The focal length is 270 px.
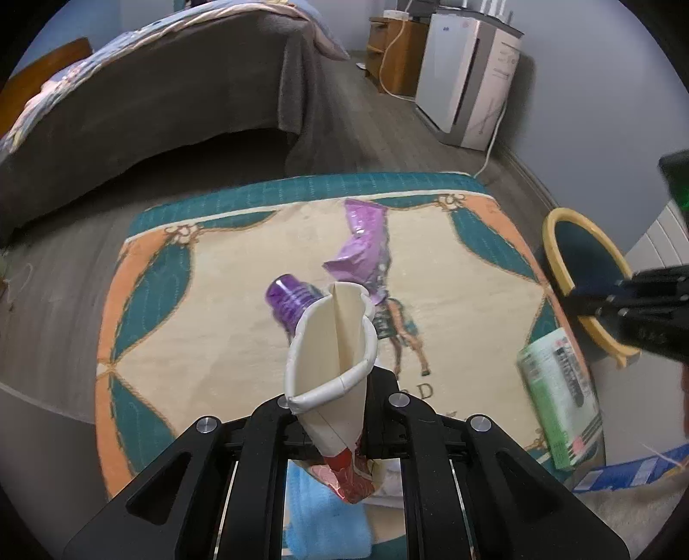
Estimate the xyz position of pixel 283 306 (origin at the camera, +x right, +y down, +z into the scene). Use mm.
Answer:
(-47, 17, 201)

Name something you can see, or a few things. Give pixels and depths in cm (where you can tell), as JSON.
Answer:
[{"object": "crushed paper cup", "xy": [331, 349]}, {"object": "patterned rug", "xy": [473, 301], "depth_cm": 24.1}, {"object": "white appliance", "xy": [469, 73], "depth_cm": 64.2}, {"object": "bed", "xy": [150, 99]}]

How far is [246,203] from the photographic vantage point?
0.926 ft

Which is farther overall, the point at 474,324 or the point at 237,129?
the point at 237,129

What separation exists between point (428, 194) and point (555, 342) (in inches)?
9.06

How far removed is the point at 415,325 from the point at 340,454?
7.03 inches

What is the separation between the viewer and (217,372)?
0.628 ft

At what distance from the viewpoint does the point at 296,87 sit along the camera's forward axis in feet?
1.604

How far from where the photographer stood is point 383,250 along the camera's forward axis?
270mm

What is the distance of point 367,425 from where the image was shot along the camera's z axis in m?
0.072

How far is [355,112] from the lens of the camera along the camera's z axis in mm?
1016

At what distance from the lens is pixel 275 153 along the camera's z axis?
767 millimetres

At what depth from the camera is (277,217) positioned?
0.914ft

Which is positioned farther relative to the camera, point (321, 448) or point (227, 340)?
point (227, 340)

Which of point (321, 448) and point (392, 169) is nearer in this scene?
point (321, 448)

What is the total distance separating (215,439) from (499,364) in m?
0.233

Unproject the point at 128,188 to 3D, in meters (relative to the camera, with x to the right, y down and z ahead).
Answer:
(-0.774, -0.345, 0.662)
